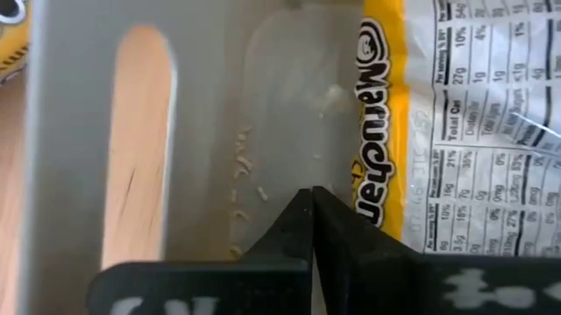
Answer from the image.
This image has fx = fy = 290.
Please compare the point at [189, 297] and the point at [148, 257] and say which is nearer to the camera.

Looks like the point at [189, 297].

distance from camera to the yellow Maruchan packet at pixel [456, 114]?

About 3.6 inches.

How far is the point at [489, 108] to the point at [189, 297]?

About 3.9 inches apart.

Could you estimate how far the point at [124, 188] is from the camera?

Roughly 4.1 inches.

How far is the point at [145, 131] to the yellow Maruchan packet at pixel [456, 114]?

About 4.2 inches apart.

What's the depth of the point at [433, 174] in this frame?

Its depth is about 3.8 inches.

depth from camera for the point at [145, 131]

The point at [145, 131] sits about 4.0 inches away.

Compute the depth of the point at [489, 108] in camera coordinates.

Close to 3.5 inches.

